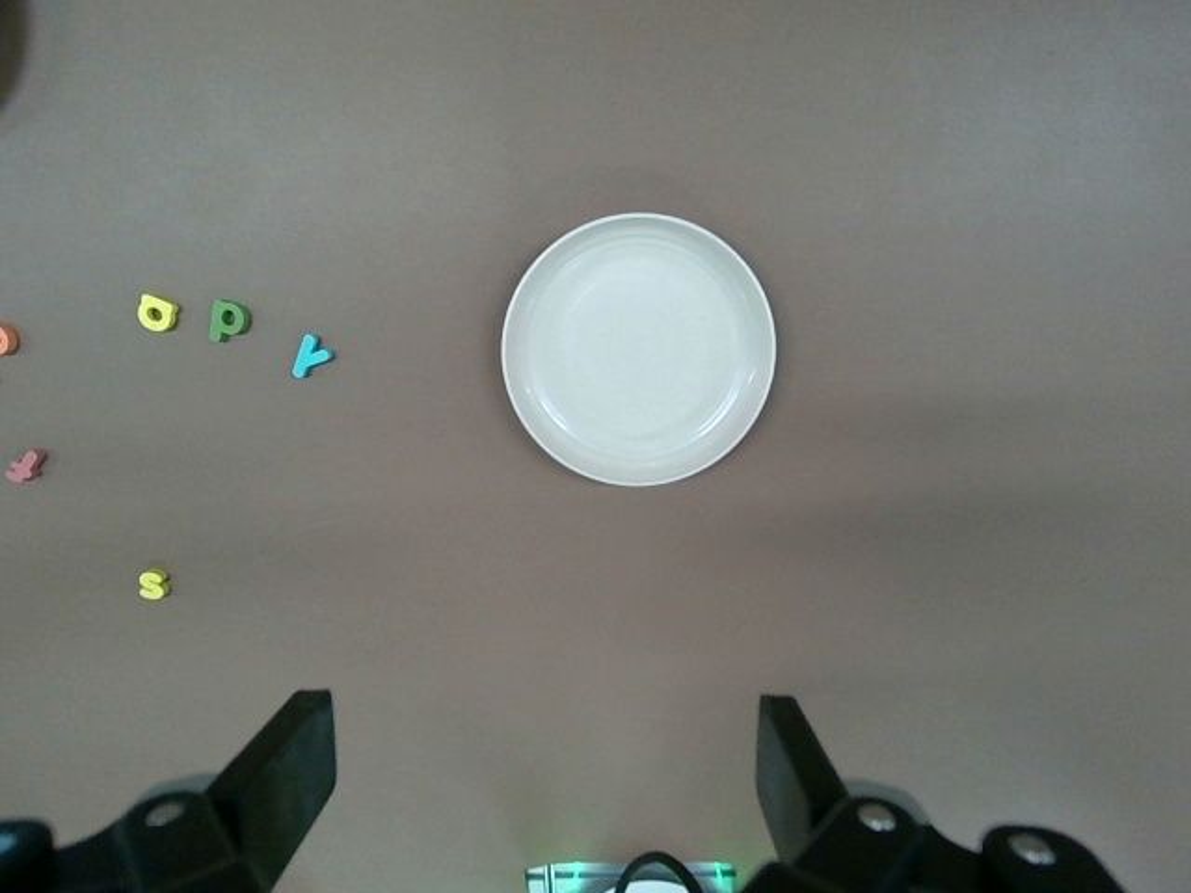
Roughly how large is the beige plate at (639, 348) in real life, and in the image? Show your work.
Actual span ≈ 20.0 cm
Edges: (501, 349), (776, 349)
Span in pixels = 776 - 501 = 275 px
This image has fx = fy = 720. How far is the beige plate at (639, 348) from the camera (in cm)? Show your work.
Depth = focal length * actual span / span in pixels = 720 * 20.0 / 275 = 52.4 cm
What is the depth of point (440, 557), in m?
0.595
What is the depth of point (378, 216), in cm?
52.4
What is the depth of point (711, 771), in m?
0.646
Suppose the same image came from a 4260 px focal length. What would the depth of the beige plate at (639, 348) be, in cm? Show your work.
Depth = focal length * actual span / span in pixels = 4260 * 20.0 / 275 = 309.8 cm
